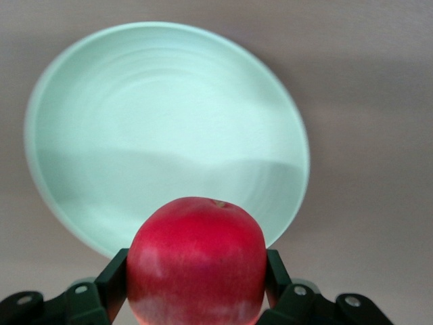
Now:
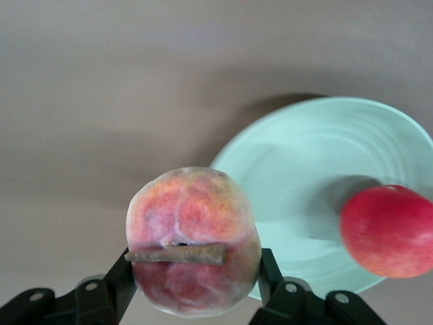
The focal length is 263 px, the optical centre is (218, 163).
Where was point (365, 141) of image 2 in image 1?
[212, 86]
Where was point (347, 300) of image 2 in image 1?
on the gripper
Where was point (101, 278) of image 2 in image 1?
on the gripper
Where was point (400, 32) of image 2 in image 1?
out of view
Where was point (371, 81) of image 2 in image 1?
[203, 10]
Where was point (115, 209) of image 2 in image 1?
out of view
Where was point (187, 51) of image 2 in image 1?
out of view
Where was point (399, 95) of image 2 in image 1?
[243, 26]
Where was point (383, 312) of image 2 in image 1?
hidden
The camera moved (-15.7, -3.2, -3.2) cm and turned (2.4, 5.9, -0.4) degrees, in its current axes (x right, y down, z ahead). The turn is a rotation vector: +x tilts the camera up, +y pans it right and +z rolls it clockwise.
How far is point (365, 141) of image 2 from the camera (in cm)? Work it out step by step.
Match in image 1: (212, 86)
Lens distortion: small
Without the rotation = (212, 86) rotated by (-2.4, -5.9, 0.4) degrees = (185, 97)
Parallax in x = 185 - 365 = -180 px
Pixels from centre = 185 - 218 = -33 px
Depth = (focal length * move right - pixels from centre * move ahead) / parallax = (263 * (-15.7) - (-33) * (-3.2)) / (-180) = (-4129.1 - 105.6) / (-180) = -4234.7 / (-180) = 23.5 cm
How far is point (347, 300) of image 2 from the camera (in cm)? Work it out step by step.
Match in image 1: it moves with the camera, so can't triangulate
Estimated depth ≈ 9.9 cm
